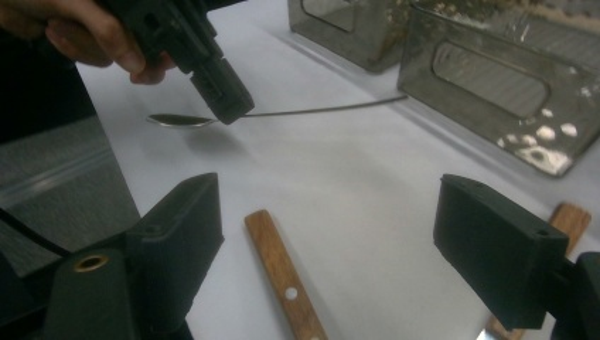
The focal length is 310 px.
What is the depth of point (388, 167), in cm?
22.7
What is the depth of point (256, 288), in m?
0.171
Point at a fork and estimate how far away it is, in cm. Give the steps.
Position in the image: (283, 279)
Edges: (270, 285), (296, 273)
Apparent size = sqrt((296 - 270)**2 + (285 - 273)**2) = 29 px
Actual size ~ 1.5 cm
Distance from the camera = focal length * actual size / apparent size = 310 * 1.5 / 29 = 16.0 cm
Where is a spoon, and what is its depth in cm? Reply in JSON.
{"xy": [283, 112], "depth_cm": 27.6}
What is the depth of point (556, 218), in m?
0.175
